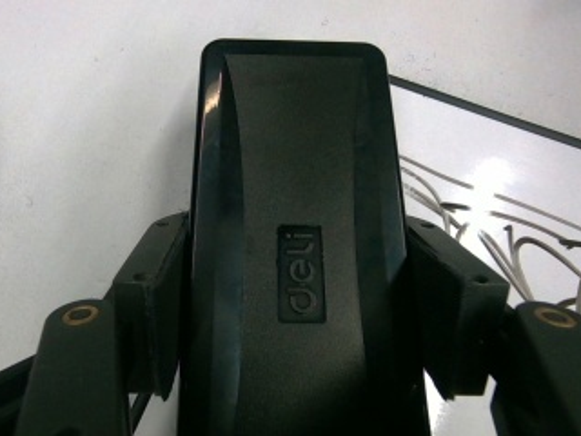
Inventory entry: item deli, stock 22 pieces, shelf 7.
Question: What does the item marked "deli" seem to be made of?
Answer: It seems to be made of plastic.

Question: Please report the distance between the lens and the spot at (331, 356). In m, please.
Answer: approximately 0.073 m

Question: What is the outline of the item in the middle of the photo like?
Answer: It is a long rectangle with rounded corners.

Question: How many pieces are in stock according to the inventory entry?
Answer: The entry lists 22 pieces in stock.

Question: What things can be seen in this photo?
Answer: A black block-like object, gripper fingers, thin wires, a white surface

